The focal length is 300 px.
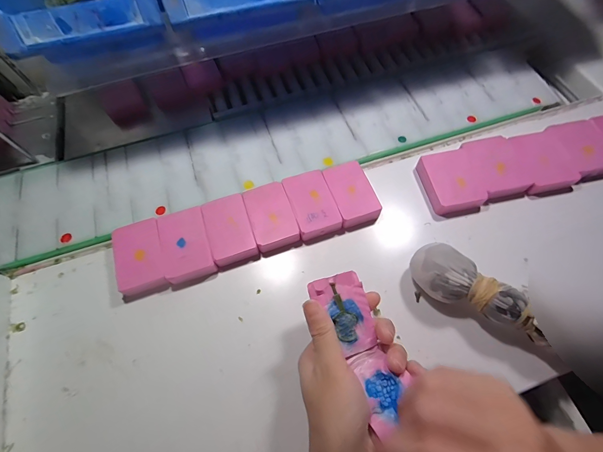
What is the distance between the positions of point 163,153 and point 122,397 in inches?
10.00

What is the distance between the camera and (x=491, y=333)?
0.871ft

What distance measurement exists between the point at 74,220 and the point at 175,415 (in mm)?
224

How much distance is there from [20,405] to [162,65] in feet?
1.059

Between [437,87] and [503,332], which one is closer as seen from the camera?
[503,332]

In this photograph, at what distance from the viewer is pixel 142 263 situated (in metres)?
0.292

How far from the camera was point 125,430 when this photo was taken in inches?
9.85

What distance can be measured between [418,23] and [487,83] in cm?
13.4

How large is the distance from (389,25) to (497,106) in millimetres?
193

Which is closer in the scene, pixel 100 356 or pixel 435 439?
pixel 435 439

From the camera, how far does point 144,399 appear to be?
0.259m

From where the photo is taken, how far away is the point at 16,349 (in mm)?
281

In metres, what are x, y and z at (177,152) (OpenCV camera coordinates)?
(-0.145, -0.086, 0.362)

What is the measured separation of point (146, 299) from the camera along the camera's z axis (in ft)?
0.960

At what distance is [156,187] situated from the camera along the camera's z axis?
341mm

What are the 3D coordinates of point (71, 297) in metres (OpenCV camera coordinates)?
(-0.220, 0.069, 0.297)

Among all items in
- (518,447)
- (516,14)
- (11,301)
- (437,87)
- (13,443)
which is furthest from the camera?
(516,14)

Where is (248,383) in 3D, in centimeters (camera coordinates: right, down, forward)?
(-4.6, 13.7, 26.0)

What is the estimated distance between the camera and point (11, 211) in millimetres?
334

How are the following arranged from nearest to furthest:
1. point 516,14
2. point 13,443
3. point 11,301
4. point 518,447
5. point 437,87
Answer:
point 518,447 < point 13,443 < point 11,301 < point 437,87 < point 516,14

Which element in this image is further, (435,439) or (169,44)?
(169,44)

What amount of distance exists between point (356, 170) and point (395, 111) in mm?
113

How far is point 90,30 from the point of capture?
0.248 metres
